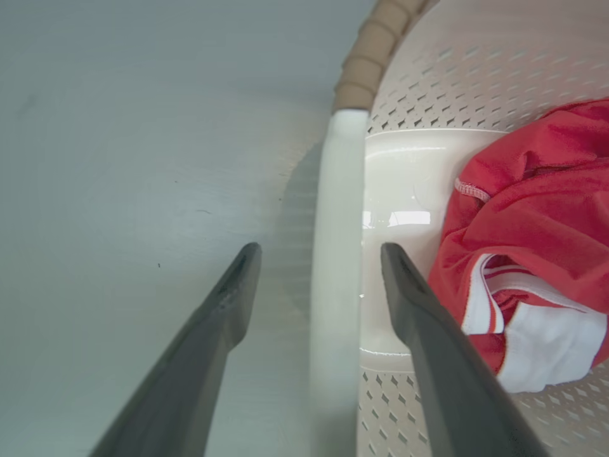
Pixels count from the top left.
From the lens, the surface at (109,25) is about 208 mm away.
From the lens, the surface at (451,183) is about 195 mm away.
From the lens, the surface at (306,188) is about 221 mm away.
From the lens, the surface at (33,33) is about 203 mm away.
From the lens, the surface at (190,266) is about 216 mm away.
